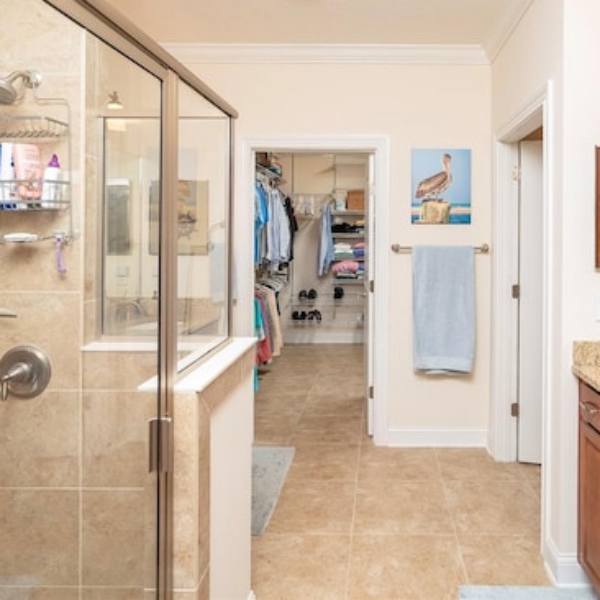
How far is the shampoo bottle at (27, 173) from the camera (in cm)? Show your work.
Edges: (26, 143), (29, 204)
Real span ≈ 16.7 cm
Span in pixels = √((29 - 26)² + (204 - 143)²) = 61 px
Focal length ≈ 500 px
Distance = focal length × real span / span in pixels = 500 × 16.7 / 61 = 136.9 cm
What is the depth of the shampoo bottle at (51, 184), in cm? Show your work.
Edges: (54, 153), (50, 208)
Real span ≈ 15.9 cm
Span in pixels = √((54 - 50)² + (208 - 153)²) = 55 px
Distance = focal length × real span / span in pixels = 500 × 15.9 / 55 = 144.5 cm
